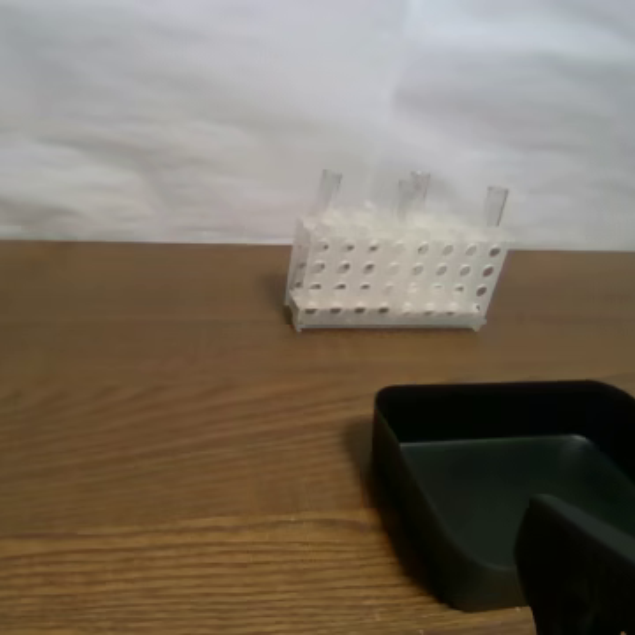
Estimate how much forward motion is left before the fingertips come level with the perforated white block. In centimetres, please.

39

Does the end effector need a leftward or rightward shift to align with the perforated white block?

right

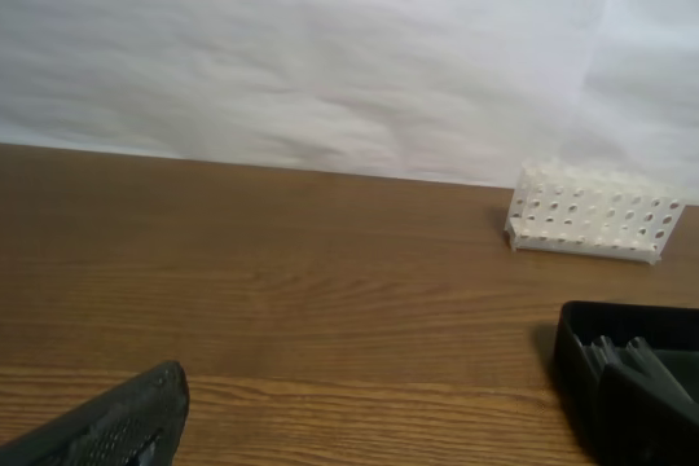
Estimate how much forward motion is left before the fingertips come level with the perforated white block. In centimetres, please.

36

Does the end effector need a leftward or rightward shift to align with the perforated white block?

right

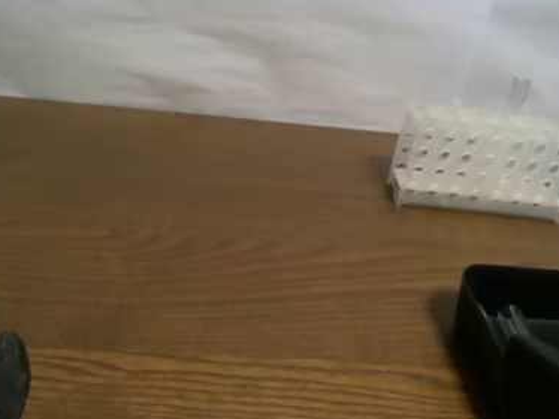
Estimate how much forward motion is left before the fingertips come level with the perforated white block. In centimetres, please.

36

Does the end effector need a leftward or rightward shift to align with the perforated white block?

right

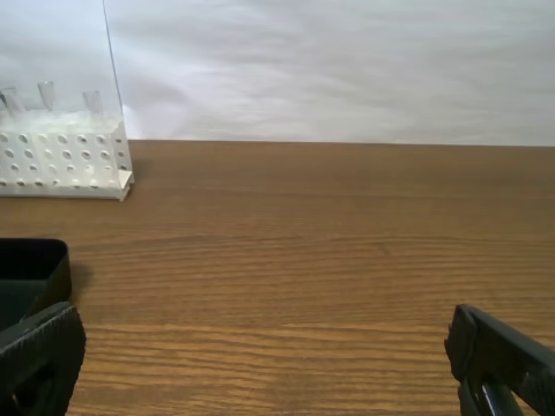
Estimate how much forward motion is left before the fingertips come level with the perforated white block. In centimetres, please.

32

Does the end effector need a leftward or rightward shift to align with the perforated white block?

left

